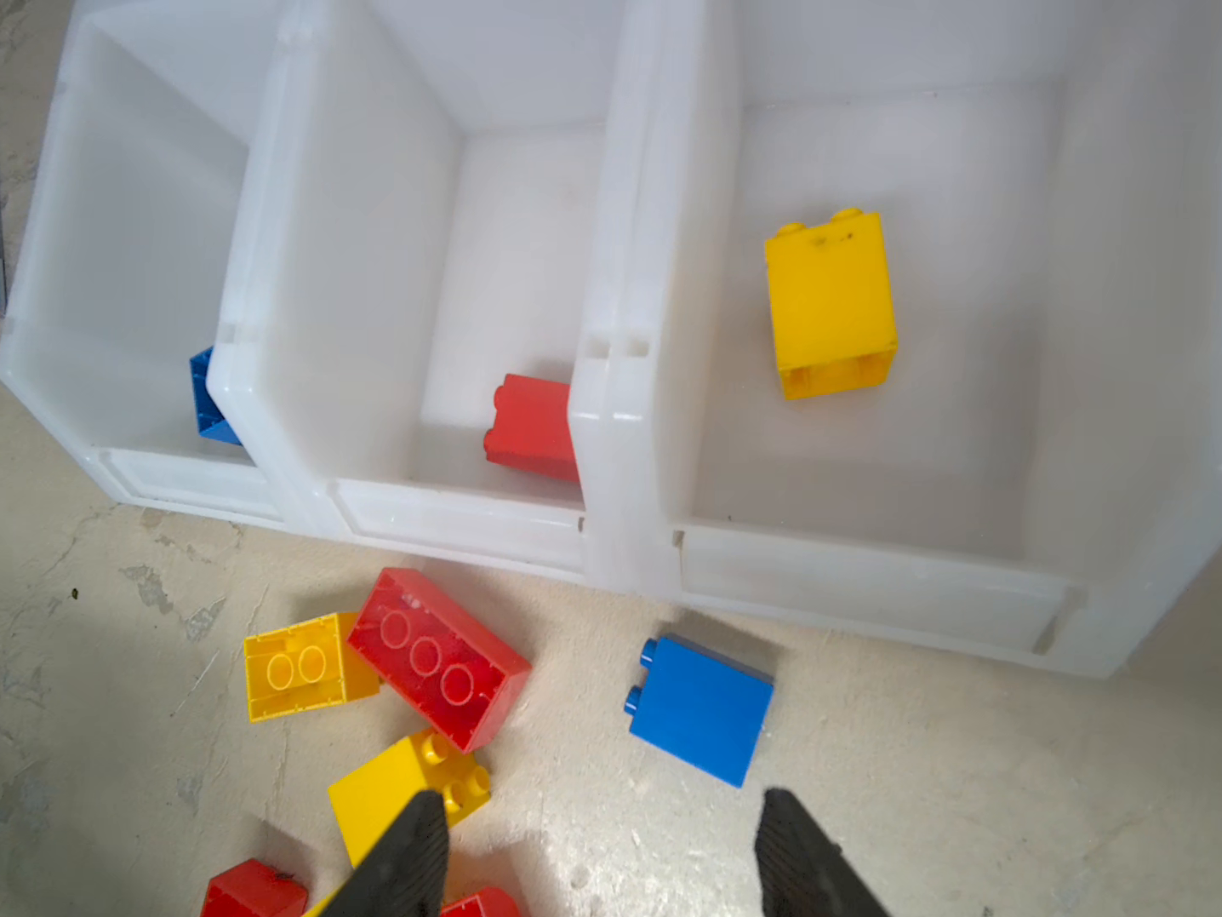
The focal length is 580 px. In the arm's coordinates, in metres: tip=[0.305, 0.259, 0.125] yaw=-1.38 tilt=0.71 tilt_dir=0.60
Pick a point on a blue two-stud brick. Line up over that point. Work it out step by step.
Blue two-stud brick: at (702, 707)
Where the gripper would land: (695, 724)
Error right in the picture ~ 0.003 m
Error up in the picture ~ 0.006 m
Picture right, in the arm's axes = (cos(yaw), sin(yaw)) = (cos(-1.38), sin(-1.38)) = (0.190, -0.982)
Picture up, in the arm's axes = (-sin(yaw), cos(yaw)) = (0.982, 0.190)
Move = error right * picture right + error up * picture up = 0.003 * (0.190, -0.982) + 0.006 * (0.982, 0.190) = (0.006, -0.002) m
Goal = tip + move = (0.305, 0.259) + (0.006, -0.002) = (0.311, 0.257) m
Length of the move = sqrt(0.006**2 + (-0.002)**2) = 0.006 m
Lined up already (within 0.02 m)? 0.006 < 0.02, so yes
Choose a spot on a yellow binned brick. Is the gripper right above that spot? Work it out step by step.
Yellow binned brick: at (830, 306)
Where the gripper would land: (695, 724)
Error right in the picture ~ 0.047 m
Error up in the picture ~ 0.113 m
Picture right, in the arm's axes = (cos(yaw), sin(yaw)) = (cos(-1.38), sin(-1.38)) = (0.190, -0.982)
Picture up, in the arm's axes = (-sin(yaw), cos(yaw)) = (0.982, 0.190)
Move = error right * picture right + error up * picture up = 0.047 * (0.190, -0.982) + 0.113 * (0.982, 0.190) = (0.120, -0.025) m
Goal = tip + move = (0.305, 0.259) + (0.120, -0.025) = (0.425, 0.234) m
Length of the move = sqrt(0.120**2 + (-0.025)**2) = 0.123 m
Lined up (within 0.02 m)? 0.123 >= 0.02, so no
